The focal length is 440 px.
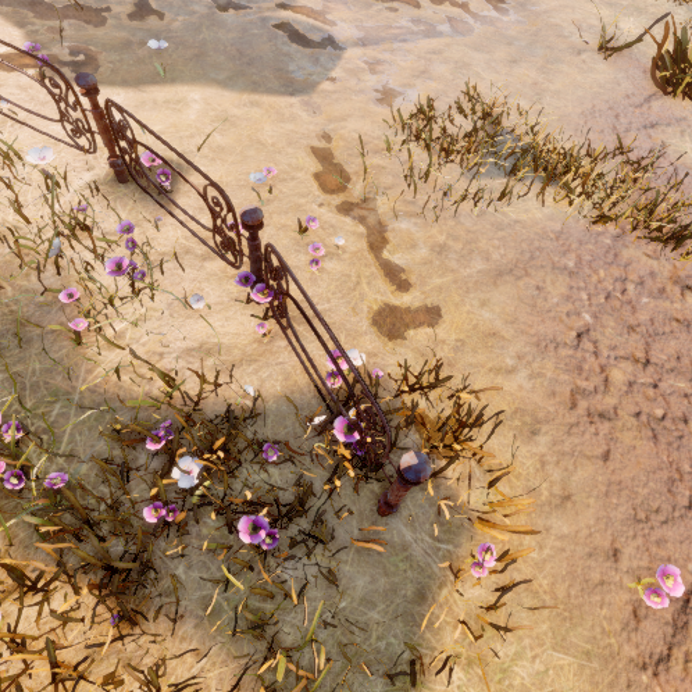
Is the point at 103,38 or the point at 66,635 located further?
the point at 103,38

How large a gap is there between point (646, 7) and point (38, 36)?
409 inches

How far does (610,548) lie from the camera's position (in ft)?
9.73

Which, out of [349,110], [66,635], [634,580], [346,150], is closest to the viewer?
[66,635]

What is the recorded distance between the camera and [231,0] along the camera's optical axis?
7000mm

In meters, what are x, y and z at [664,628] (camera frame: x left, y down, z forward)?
(-2.05, 1.81, 2.72)

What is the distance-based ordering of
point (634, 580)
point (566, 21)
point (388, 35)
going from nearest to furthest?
1. point (634, 580)
2. point (388, 35)
3. point (566, 21)

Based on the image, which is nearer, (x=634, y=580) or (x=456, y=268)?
(x=634, y=580)

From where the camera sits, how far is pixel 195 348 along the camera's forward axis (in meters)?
3.53

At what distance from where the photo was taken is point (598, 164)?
553cm

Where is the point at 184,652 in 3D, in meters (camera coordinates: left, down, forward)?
(0.86, 1.64, 2.37)

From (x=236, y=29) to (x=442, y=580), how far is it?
24.2 feet

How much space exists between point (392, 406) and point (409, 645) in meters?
1.61

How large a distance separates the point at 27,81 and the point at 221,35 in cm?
255

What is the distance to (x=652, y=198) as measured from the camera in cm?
523

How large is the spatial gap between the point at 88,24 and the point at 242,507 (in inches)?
267

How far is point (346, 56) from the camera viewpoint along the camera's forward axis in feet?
21.2

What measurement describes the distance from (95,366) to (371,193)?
3.15 metres

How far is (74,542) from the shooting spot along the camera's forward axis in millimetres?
2764

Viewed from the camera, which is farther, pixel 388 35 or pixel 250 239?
pixel 388 35

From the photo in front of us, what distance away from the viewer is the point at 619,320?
4221 mm

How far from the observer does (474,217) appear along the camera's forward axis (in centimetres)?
480

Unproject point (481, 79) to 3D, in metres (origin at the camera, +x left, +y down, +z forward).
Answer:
(-1.98, -3.85, 6.47)
